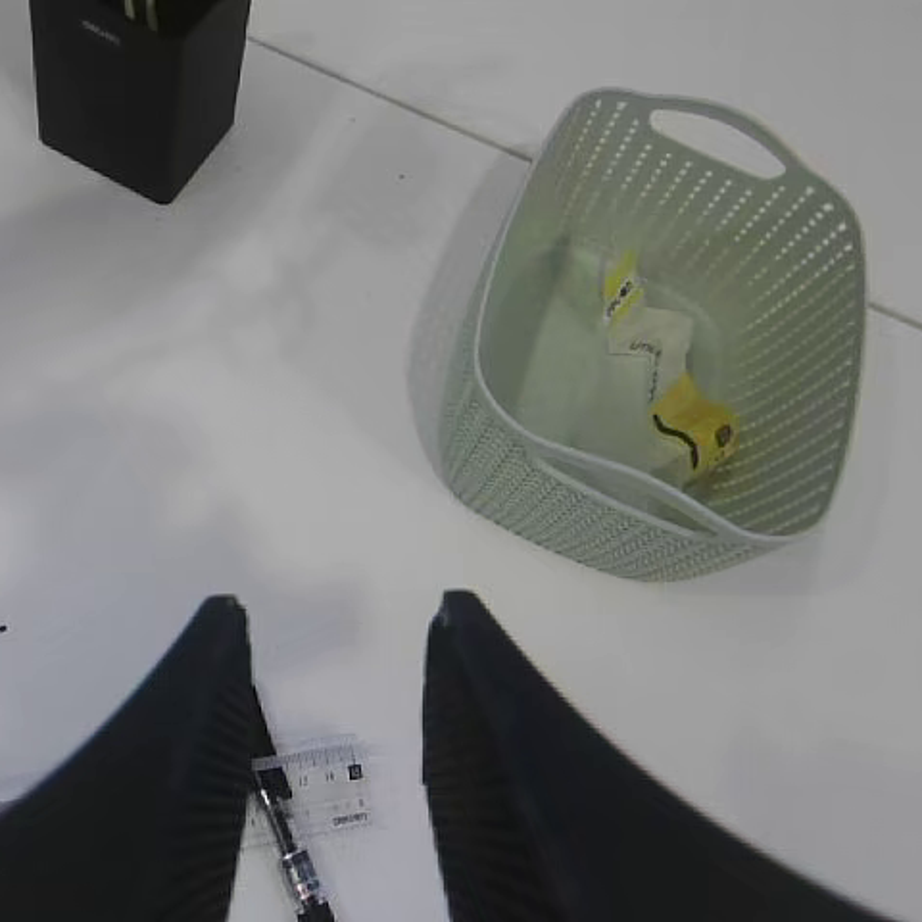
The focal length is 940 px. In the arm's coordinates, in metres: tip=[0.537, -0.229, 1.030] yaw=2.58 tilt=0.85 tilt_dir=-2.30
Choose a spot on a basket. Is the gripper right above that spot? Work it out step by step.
Basket: at (759, 258)
Spot straight below the gripper: (192, 764)
Error right in the picture ≈ 0.272 m
Error up in the picture ≈ 0.240 m
Picture right, in the arm's axes = (cos(yaw), sin(yaw)) = (cos(2.58), sin(2.58)) = (-0.846, 0.533)
Picture up, in the arm's axes = (-sin(yaw), cos(yaw)) = (-0.533, -0.846)
Move = error right × picture right + error up × picture up = 0.272 × (-0.846, 0.533) + 0.240 × (-0.533, -0.846) = (-0.358, -0.058) m
Target = tip + move = (0.537, -0.229) + (-0.358, -0.058) = (0.179, -0.287) m
Distance to move = √((-0.358)² + (-0.058)²) = 0.363 m
Lined up (within 0.02 m)? 0.363 ≥ 0.02, so no
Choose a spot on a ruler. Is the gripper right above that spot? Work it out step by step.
Ruler: at (329, 773)
Spot straight below the gripper: (192, 764)
Error right in the picture ≈ 0.049 m
Error up in the picture ≈ -0.005 m
Picture right, in the arm's axes = (cos(yaw), sin(yaw)) = (cos(2.58), sin(2.58)) = (-0.846, 0.533)
Picture up, in the arm's axes = (-sin(yaw), cos(yaw)) = (-0.533, -0.846)
Move = error right × picture right + error up × picture up = 0.049 × (-0.846, 0.533) + (-0.005) × (-0.533, -0.846) = (-0.039, 0.030) m
Target = tip + move = (0.537, -0.229) + (-0.039, 0.030) = (0.498, -0.199) m
Distance to move = √((-0.039)² + 0.030²) = 0.049 m
Lined up (within 0.02 m)? 0.049 ≥ 0.02, so no
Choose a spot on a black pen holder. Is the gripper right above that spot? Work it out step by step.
Black pen holder: at (137, 104)
Spot straight below the gripper: (192, 764)
Error right in the picture ≈ -0.040 m
Error up in the picture ≈ 0.274 m
Picture right, in the arm's axes = (cos(yaw), sin(yaw)) = (cos(2.58), sin(2.58)) = (-0.846, 0.533)
Picture up, in the arm's axes = (-sin(yaw), cos(yaw)) = (-0.533, -0.846)
Move = error right × picture right + error up × picture up = -0.040 × (-0.846, 0.533) + 0.274 × (-0.533, -0.846) = (-0.112, -0.253) m
Target = tip + move = (0.537, -0.229) + (-0.112, -0.253) = (0.425, -0.482) m
Distance to move = √((-0.112)² + (-0.253)²) = 0.277 m
Lined up (within 0.02 m)? 0.277 ≥ 0.02, so no
